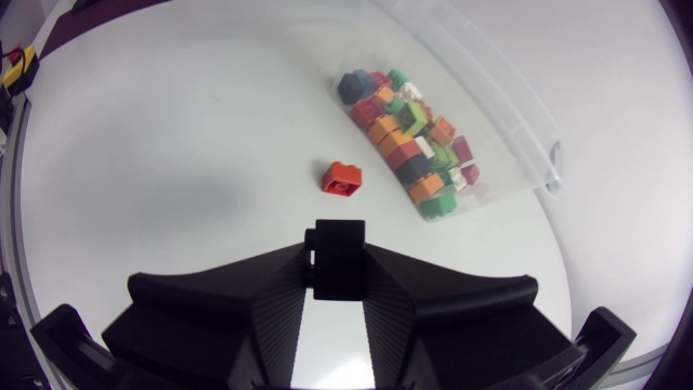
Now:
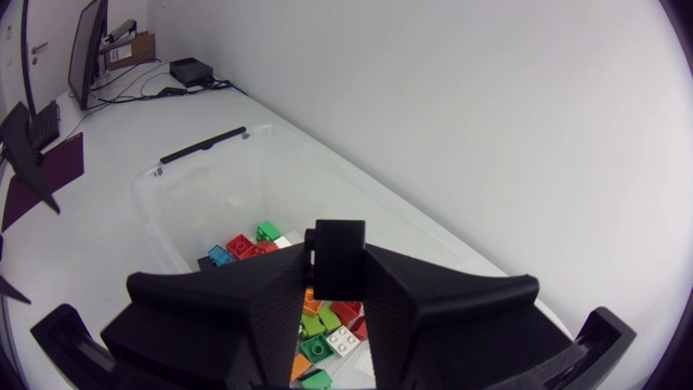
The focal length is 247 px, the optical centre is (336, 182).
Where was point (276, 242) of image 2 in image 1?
[408, 85]
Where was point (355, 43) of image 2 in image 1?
out of view
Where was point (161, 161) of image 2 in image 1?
out of view
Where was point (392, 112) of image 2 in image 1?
[492, 37]
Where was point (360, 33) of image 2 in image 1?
out of view
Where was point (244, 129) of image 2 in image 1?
out of view
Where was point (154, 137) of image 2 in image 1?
out of view
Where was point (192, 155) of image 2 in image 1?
out of view
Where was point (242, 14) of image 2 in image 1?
out of view
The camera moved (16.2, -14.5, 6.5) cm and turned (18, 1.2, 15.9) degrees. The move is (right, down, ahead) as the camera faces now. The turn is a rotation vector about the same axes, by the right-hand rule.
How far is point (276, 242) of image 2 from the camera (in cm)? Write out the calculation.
Match in image 1: (408, 85)
Lens distortion: too large to triangulate
Depth by eye ≈ 33.5 cm
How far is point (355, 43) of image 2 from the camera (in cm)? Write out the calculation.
Match in image 1: out of view, so can't triangulate
Depth by eye ≈ 45.5 cm
